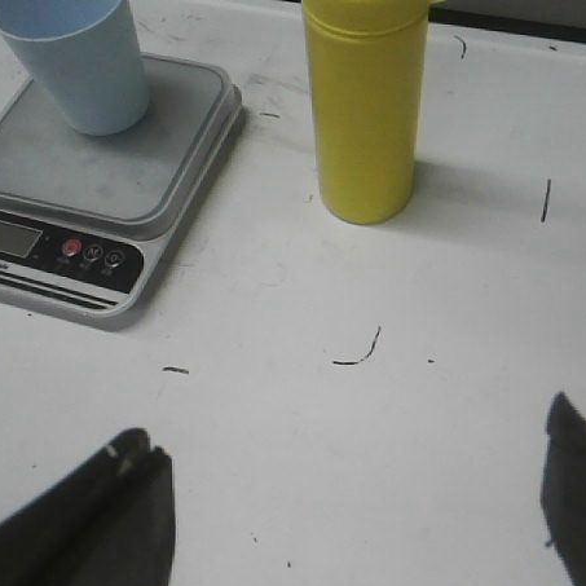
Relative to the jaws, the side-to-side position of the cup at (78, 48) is 148 mm to the left.
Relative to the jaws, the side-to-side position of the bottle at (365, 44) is 7 mm to the right.
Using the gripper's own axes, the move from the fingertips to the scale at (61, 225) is 181 mm to the left, 30 mm down and 294 mm forward.
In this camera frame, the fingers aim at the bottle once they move up.
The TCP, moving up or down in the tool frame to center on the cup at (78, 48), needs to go 74 mm up.
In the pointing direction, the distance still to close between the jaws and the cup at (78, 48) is 275 mm.
